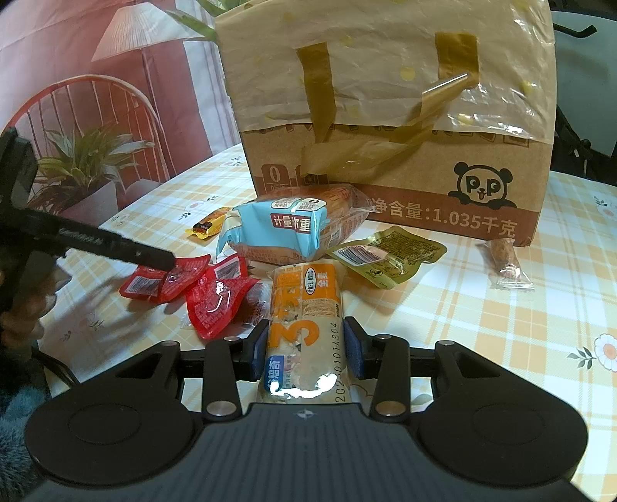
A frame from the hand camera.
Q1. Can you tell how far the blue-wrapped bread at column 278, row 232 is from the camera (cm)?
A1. 19.9 centimetres

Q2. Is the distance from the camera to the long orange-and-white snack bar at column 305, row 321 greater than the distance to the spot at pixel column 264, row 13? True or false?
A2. false

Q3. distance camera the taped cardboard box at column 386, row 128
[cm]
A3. 19.1 centimetres

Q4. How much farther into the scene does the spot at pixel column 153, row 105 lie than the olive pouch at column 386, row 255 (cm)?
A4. 29.3 centimetres

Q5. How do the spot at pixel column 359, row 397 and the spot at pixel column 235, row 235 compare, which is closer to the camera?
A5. the spot at pixel column 359, row 397

